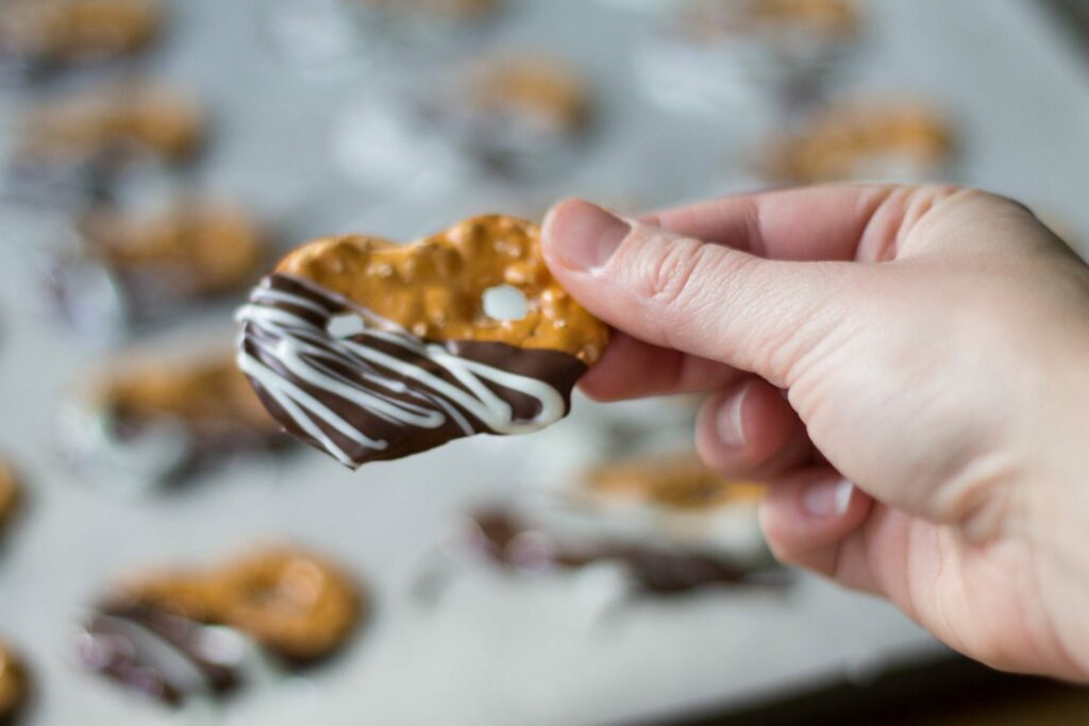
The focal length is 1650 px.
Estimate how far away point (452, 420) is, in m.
0.28
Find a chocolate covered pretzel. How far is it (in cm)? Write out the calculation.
Location: (415, 339)
Endpoints: (238, 356), (604, 326)
Size in the image = sqrt((604 - 238)^2 + (356 - 326)^2) = 367 px
True size: about 6.2 cm
Depth = focal length * true size / size in the image = 1650 * 6.2 / 367 = 27.9 cm
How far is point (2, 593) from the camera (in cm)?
36.8
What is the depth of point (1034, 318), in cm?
24.7
